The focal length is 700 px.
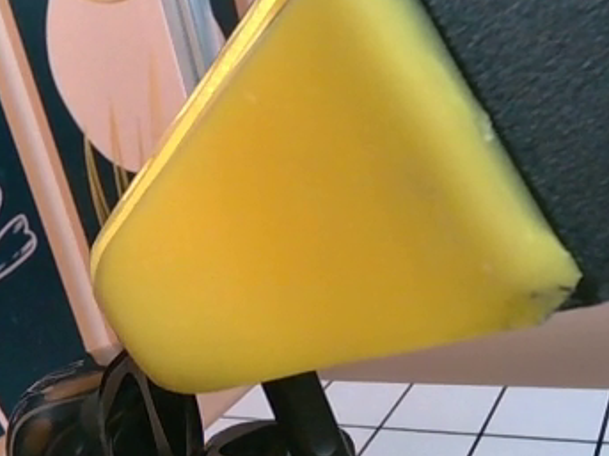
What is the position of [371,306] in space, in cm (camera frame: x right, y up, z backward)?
(0.6, -0.6, -5.8)

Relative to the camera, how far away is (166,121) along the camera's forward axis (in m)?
0.81

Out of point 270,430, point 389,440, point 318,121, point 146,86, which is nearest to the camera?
point 318,121

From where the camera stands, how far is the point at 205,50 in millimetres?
830

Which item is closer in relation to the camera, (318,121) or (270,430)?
(318,121)

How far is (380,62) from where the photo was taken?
52 mm

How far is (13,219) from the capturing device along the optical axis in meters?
0.62

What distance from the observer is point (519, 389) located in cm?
69.1

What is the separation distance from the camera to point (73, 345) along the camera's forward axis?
65.6 centimetres

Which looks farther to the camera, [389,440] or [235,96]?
[389,440]

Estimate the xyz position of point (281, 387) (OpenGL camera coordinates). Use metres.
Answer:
(-0.002, -0.017, -0.071)

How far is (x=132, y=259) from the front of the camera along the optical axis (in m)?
0.06

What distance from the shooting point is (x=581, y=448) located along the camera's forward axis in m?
0.57

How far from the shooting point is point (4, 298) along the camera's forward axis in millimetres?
598

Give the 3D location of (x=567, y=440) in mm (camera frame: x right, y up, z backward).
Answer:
(223, -180, -588)

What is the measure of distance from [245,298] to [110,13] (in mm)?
753

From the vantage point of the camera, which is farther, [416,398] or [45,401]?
[416,398]

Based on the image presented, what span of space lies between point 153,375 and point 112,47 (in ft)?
2.41

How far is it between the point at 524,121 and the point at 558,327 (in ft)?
2.41

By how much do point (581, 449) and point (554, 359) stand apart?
0.605 feet

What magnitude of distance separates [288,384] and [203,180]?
0.03 m

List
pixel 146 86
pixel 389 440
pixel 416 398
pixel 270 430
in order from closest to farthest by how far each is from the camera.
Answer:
1. pixel 270 430
2. pixel 389 440
3. pixel 416 398
4. pixel 146 86

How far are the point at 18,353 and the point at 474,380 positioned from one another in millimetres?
479
